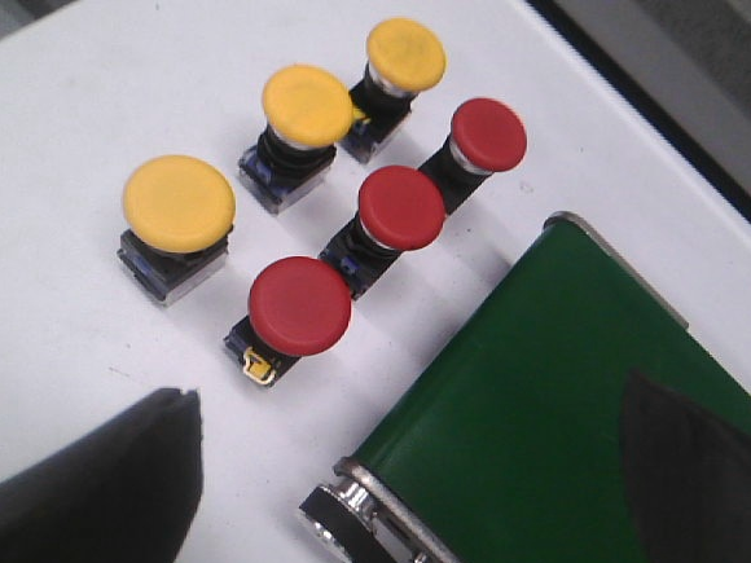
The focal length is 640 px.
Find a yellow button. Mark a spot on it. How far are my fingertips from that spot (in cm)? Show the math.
Where the fingertips would meet: at (410, 465), depth: about 11.6 cm
Yellow button: at (180, 203), depth: about 23.5 cm
Ahead = object depth - fingertip depth = 23.5 - 11.6 = 11.9 cm
Right of the fingertips: about -8.5 cm
Down from the fingertips: about -6.3 cm
Distance = sqrt(ahead^2 + right^2 + down^2) = sqrt(11.9^2 + (-8.5)^2 + (-6.3)^2) = 15.9 cm
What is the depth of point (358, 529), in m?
0.226
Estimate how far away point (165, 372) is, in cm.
28.2
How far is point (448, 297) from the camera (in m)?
0.342
